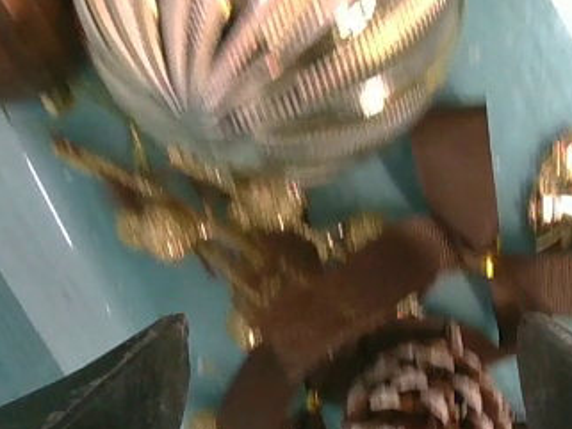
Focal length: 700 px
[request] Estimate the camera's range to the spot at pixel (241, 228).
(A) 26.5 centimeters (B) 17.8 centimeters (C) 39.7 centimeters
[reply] (B) 17.8 centimeters
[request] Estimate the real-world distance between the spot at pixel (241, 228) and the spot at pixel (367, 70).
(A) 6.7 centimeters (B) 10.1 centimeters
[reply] (A) 6.7 centimeters
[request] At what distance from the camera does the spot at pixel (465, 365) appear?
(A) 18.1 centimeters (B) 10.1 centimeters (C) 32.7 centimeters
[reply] (A) 18.1 centimeters
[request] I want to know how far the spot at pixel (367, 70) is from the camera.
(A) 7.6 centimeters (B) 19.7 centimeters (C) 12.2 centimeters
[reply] (C) 12.2 centimeters
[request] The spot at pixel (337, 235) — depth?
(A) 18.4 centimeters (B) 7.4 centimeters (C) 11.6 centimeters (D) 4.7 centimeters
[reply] (A) 18.4 centimeters
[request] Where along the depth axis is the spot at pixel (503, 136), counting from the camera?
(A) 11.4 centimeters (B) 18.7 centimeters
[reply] (B) 18.7 centimeters
